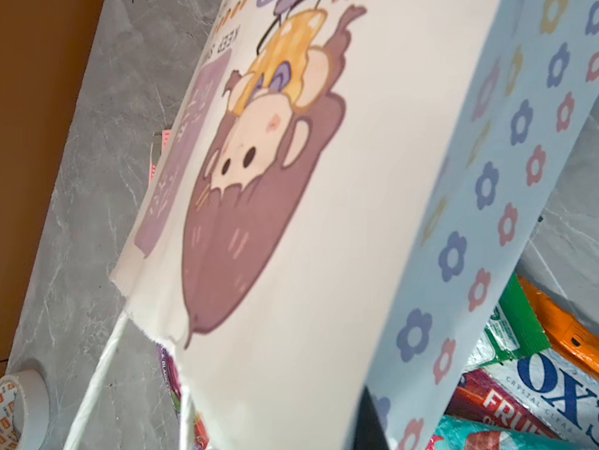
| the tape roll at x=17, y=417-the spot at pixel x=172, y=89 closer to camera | spot at pixel x=172, y=89 |
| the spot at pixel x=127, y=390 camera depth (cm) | 47 |
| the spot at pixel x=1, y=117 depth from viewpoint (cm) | 54 |
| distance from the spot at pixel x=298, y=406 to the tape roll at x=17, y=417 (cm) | 59 |
